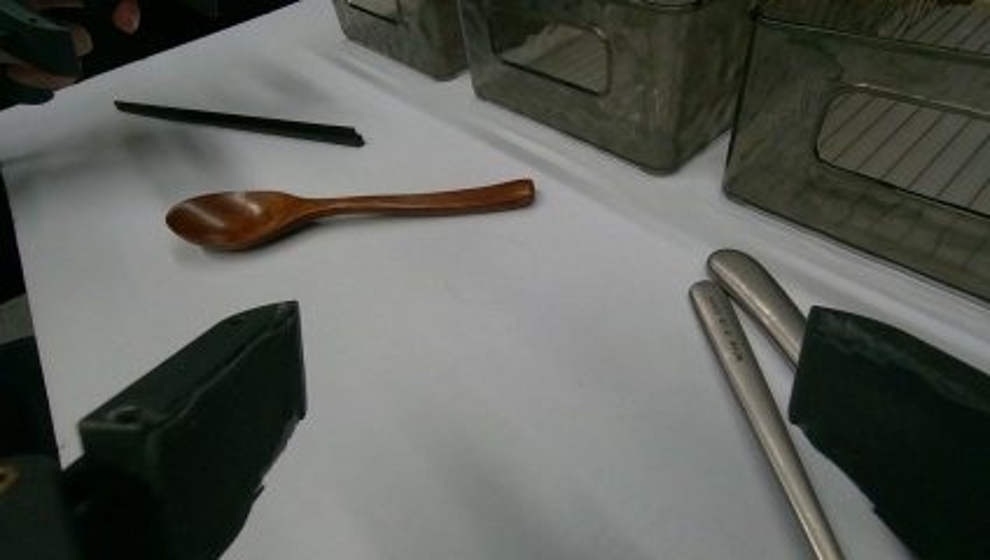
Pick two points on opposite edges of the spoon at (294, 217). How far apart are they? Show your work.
Physical size ≈ 17.0 cm
Endpoints: (166, 223), (512, 209)
Size in the image = √((512 - 166)² + (223 - 209)²) = 346 px
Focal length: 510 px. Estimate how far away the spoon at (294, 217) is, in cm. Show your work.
Depth = focal length · physical size / size in the image = 510 · 17.0 / 346 = 25.1 cm
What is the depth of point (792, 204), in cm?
20.1
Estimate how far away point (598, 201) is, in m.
0.23
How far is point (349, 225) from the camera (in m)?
0.25
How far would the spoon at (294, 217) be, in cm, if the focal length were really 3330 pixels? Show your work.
Depth = focal length · physical size / size in the image = 3330 · 17.0 / 346 = 163.6 cm
